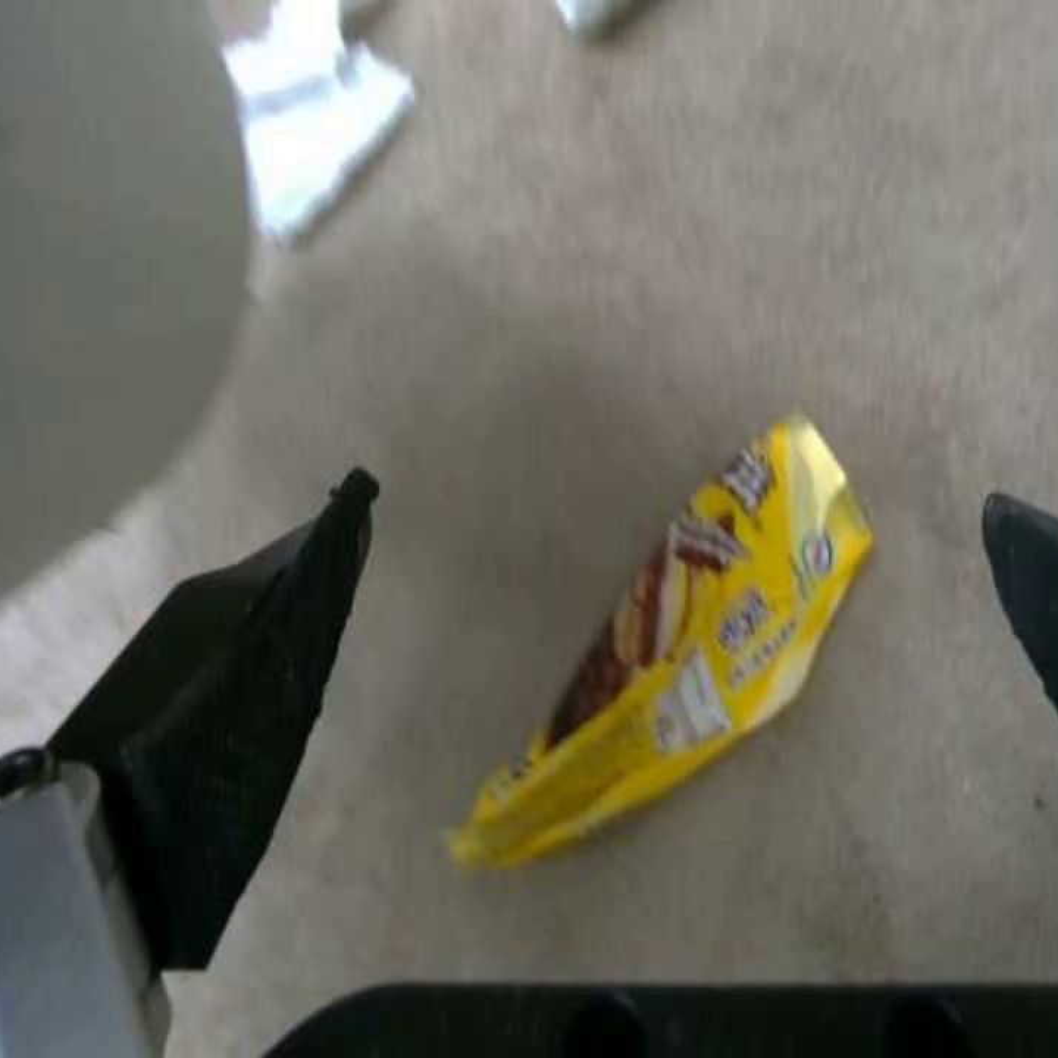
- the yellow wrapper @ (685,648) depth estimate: 27.3 cm
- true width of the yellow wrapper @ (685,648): 6.6 cm
